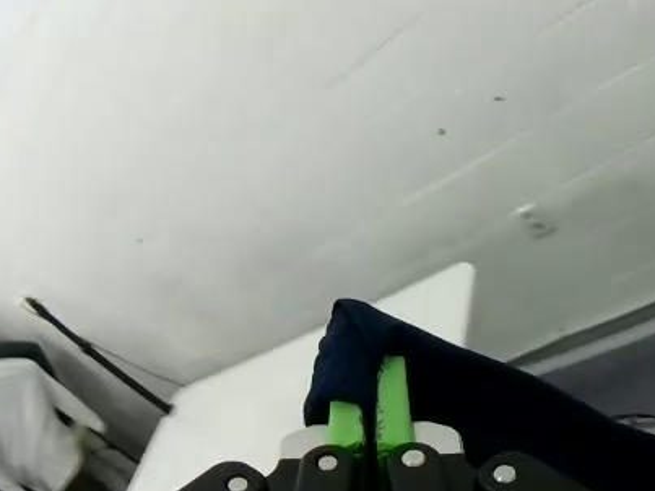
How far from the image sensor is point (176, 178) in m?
1.886

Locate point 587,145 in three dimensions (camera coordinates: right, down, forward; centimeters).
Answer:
(65.5, -25.3, 137.9)

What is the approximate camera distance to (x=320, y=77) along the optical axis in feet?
4.866

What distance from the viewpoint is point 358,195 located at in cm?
171.9

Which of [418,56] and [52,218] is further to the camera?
[52,218]

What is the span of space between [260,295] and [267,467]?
1.052 m

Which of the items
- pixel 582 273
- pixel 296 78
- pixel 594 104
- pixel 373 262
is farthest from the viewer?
pixel 373 262

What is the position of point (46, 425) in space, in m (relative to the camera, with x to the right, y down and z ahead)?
(-1.426, 0.896, 2.642)

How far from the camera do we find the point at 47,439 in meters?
2.615

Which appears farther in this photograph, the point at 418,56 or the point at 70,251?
the point at 70,251

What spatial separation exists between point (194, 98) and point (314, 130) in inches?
14.59

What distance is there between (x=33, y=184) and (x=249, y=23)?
1249 millimetres

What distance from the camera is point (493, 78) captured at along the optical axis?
1.340 m

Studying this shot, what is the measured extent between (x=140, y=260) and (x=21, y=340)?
5.002 feet

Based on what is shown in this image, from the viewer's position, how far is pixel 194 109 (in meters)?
1.673

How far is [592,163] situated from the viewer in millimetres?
1411

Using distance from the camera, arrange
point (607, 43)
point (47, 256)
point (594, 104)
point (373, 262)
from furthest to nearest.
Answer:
point (47, 256)
point (373, 262)
point (594, 104)
point (607, 43)

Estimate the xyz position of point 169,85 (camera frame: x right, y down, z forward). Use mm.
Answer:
(-467, -458, 1639)

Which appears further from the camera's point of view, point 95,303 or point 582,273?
point 95,303

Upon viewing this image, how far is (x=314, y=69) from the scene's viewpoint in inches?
57.88

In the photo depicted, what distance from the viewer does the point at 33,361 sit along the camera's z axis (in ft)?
8.863

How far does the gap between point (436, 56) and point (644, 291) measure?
993 mm

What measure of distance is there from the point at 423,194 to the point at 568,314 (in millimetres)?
653
